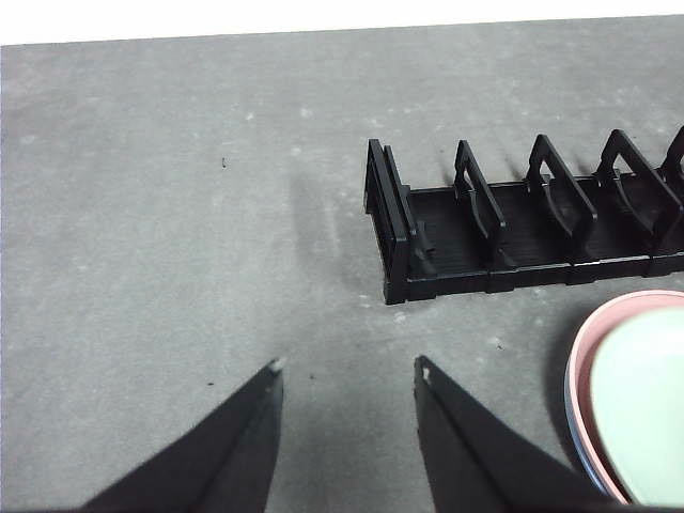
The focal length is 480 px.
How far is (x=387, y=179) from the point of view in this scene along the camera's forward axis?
0.378 m

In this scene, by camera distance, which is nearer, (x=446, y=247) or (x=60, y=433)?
(x=60, y=433)

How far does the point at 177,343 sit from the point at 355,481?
16.5 cm

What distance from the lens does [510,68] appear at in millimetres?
643

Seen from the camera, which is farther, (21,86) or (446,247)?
(21,86)

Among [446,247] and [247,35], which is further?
[247,35]

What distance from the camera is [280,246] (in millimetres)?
433

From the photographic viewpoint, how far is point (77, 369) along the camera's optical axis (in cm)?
35.2

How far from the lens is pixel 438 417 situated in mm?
96

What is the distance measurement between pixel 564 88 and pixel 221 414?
0.648 m

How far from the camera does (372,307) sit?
394 mm

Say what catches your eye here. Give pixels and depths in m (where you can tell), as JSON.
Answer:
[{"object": "bare dark grey tabletop", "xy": [161, 214], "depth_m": 0.454}, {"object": "black dish rack", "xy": [513, 229]}]

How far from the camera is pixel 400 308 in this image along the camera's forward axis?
15.50 inches

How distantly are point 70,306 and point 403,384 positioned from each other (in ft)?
0.879

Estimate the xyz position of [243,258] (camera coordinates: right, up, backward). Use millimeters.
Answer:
(-94, -1, -423)

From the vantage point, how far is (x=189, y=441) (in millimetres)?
84

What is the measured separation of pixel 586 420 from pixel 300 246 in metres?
0.258

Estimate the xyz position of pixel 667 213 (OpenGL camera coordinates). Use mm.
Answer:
(248, 35, -382)
